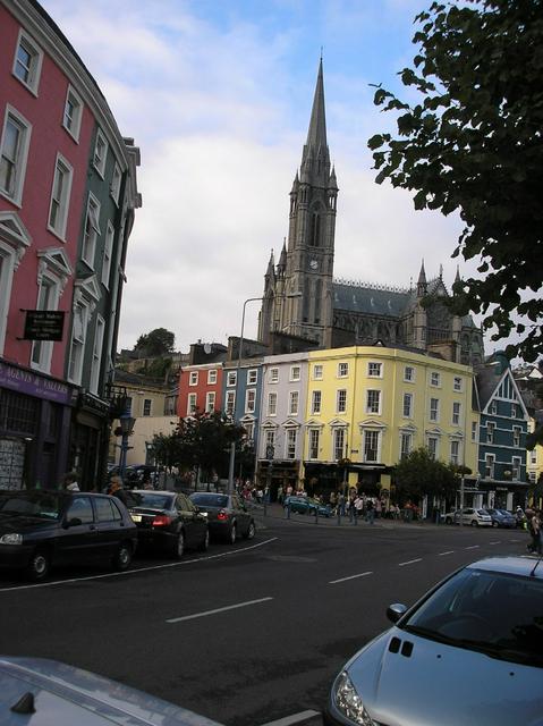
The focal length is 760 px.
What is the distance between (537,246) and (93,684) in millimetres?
5526

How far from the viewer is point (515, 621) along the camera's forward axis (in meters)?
5.49

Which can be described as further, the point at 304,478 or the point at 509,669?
the point at 304,478

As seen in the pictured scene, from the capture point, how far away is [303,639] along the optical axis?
912cm

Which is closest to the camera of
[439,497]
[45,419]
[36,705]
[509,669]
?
[36,705]

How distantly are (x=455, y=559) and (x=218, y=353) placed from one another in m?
57.0

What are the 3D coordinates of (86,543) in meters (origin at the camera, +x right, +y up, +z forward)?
(-3.23, -3.16, 13.27)

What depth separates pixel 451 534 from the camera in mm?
39531

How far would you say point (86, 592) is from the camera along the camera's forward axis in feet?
38.1

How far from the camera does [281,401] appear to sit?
217 ft

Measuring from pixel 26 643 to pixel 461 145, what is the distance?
6.55m

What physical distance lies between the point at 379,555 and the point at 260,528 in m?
11.4

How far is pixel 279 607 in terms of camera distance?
1136 centimetres

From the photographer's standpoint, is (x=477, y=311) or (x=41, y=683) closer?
(x=41, y=683)

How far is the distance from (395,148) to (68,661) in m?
5.86

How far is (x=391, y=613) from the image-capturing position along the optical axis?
6051mm

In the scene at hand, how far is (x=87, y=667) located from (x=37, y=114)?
58.7ft

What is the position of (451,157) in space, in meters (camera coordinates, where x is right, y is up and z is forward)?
(1.67, 1.90, 7.02)

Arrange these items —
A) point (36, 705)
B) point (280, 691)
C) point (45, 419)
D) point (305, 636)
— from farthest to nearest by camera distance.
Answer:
point (45, 419) > point (305, 636) > point (280, 691) > point (36, 705)

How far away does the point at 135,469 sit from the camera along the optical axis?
5831 centimetres

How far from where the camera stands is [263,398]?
2660 inches

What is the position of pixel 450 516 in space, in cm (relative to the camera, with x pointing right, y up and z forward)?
(1441, -1236, 6106)

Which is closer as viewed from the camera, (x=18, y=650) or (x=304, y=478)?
(x=18, y=650)
